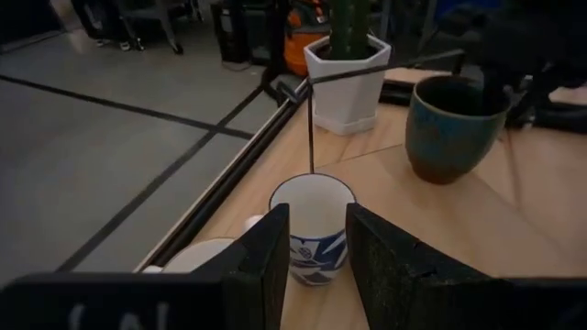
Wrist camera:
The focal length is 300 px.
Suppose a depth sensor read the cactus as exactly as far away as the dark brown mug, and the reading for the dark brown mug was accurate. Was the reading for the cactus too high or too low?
Too low
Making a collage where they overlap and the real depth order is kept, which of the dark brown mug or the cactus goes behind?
The cactus
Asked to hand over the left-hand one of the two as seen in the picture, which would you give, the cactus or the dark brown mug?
The cactus
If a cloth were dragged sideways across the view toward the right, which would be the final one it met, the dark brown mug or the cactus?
The dark brown mug
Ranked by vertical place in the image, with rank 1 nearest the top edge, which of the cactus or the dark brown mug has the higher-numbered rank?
The dark brown mug
